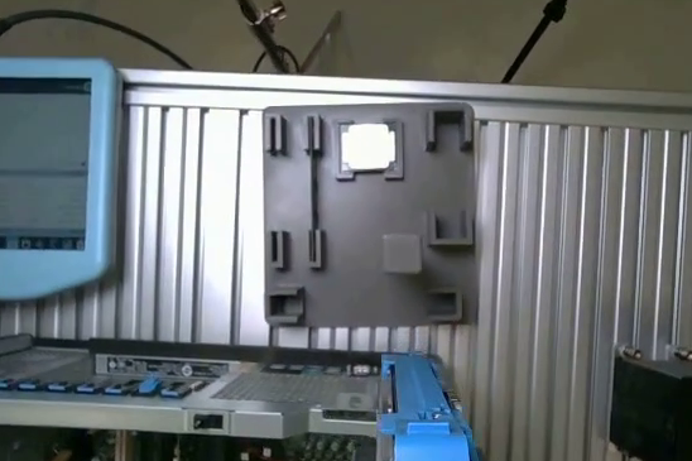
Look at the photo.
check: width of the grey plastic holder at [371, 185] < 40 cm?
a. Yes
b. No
a
